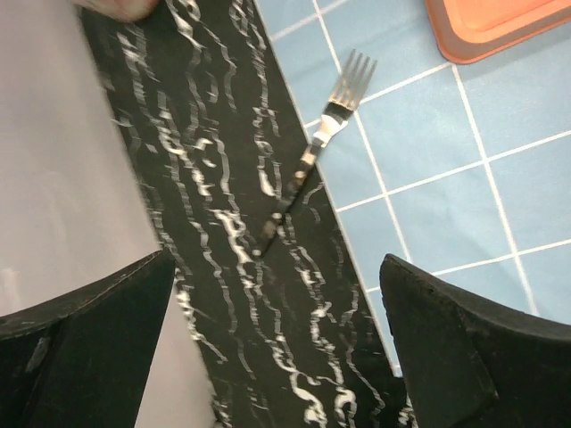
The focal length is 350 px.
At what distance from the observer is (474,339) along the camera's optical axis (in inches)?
3.03

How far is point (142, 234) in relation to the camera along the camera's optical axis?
0.40 m

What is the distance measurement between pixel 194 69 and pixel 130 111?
0.09 metres

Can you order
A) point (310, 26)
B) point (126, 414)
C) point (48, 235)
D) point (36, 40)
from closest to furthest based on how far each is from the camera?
1. point (126, 414)
2. point (310, 26)
3. point (48, 235)
4. point (36, 40)

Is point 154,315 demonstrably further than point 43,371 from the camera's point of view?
Yes

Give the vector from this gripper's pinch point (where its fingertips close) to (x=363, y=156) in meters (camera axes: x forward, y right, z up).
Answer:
(0.159, 0.076, 0.072)

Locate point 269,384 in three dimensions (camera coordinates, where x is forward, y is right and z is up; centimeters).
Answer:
(39.6, -1.1, -19.1)

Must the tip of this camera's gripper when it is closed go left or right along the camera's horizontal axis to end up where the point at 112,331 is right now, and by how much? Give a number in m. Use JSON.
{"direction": "left", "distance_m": 0.045}

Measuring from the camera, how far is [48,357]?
7.0 centimetres

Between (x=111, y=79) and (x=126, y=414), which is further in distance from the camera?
(x=111, y=79)

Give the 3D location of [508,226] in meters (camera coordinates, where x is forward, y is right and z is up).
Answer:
(0.285, 0.189, -0.008)

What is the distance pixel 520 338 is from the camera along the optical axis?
63mm

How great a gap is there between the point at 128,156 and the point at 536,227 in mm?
397

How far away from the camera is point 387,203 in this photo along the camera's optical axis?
311mm

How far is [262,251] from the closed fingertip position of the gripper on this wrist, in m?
0.21

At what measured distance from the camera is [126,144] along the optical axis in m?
0.38

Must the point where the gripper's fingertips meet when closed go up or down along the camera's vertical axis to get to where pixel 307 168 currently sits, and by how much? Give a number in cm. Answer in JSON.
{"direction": "up", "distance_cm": 6.4}

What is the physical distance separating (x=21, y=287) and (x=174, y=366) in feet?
0.67

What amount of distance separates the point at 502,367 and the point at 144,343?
0.343ft

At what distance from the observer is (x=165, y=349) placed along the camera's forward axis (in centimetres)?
41.7

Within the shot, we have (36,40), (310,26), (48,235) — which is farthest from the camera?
(36,40)

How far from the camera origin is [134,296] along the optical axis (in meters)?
0.11

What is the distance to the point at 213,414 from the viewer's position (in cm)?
43.9

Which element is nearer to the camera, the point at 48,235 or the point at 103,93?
the point at 48,235

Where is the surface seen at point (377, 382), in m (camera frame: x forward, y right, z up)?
(0.353, 0.100, -0.168)

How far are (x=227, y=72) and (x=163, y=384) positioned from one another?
349 millimetres

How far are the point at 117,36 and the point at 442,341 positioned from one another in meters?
0.40
